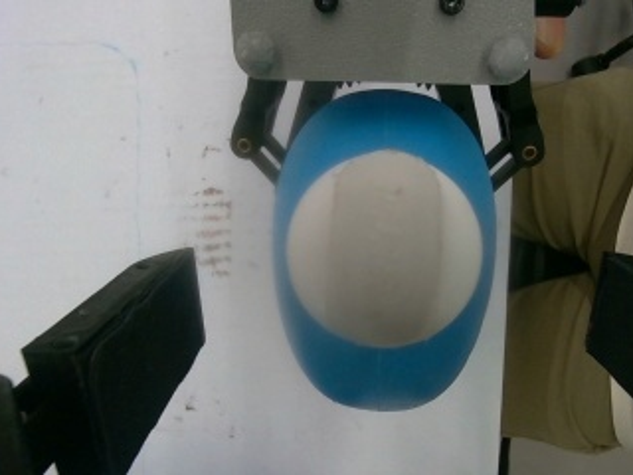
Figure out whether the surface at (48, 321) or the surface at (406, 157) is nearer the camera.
The surface at (406, 157)
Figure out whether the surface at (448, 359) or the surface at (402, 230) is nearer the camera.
The surface at (402, 230)
